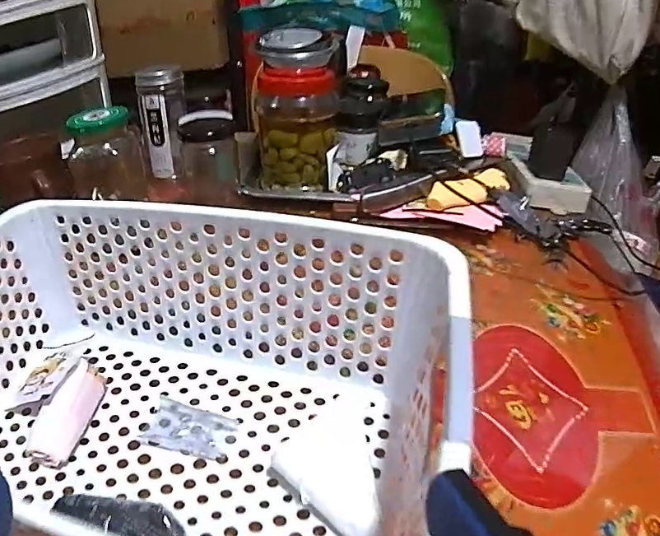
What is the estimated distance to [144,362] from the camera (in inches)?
13.68

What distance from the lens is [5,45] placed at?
48.6cm

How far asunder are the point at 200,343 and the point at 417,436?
182 mm

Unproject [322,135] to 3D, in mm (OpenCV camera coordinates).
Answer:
(-5, -149, 558)

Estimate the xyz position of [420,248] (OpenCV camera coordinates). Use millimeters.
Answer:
(51, -12, 284)

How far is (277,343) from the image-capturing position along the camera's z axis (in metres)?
0.344

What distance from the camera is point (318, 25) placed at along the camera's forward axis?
3.100 ft

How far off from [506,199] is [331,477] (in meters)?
0.403

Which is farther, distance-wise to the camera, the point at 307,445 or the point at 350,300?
the point at 350,300

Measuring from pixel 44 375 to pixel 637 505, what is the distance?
1.449ft

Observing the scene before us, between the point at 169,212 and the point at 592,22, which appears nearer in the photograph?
the point at 169,212

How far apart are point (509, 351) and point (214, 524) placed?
0.878ft

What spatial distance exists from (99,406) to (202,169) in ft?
0.923

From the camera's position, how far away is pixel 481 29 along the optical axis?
3.230 ft

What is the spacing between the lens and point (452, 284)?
249 millimetres

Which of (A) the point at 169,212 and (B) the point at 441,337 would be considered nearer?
(B) the point at 441,337

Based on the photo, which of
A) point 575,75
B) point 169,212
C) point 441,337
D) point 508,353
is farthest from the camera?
point 575,75

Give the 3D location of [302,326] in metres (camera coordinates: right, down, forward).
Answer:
(-0.018, 0.038, 0.332)

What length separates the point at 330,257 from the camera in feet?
0.995

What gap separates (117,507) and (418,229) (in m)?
0.421

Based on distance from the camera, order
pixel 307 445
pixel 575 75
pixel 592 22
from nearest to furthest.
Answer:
pixel 307 445
pixel 592 22
pixel 575 75

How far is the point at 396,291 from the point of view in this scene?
30.2 cm

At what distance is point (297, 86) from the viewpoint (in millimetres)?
522
